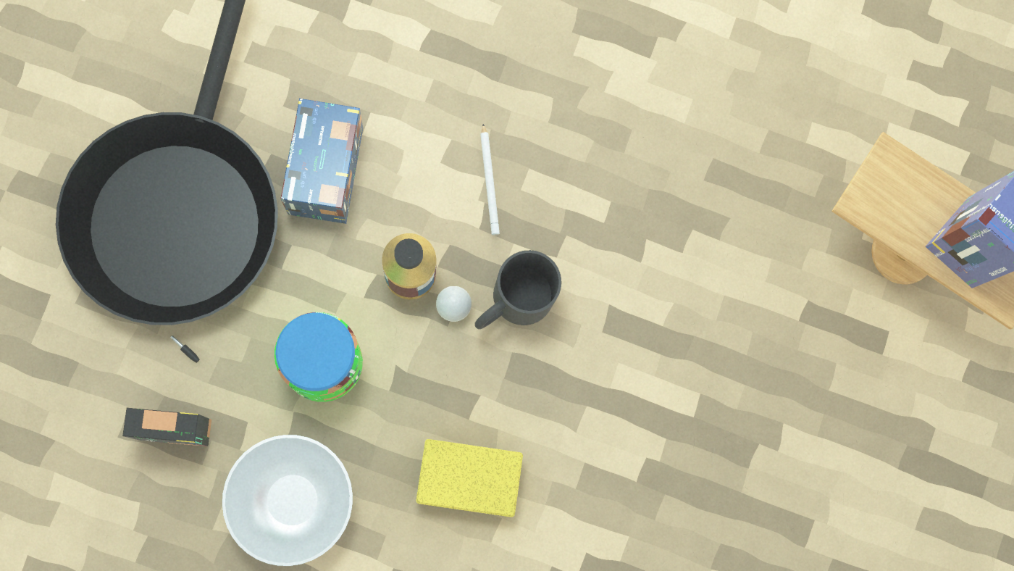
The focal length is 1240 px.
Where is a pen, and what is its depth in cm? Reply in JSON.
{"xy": [489, 182], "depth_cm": 142.8}
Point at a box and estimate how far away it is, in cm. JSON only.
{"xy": [166, 427], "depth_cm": 128.6}
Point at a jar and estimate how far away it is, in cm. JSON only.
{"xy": [319, 356], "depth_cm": 128.4}
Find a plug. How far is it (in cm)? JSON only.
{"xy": [186, 350], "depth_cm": 137.4}
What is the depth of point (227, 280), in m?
1.395
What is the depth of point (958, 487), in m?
1.408
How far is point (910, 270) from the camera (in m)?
1.442
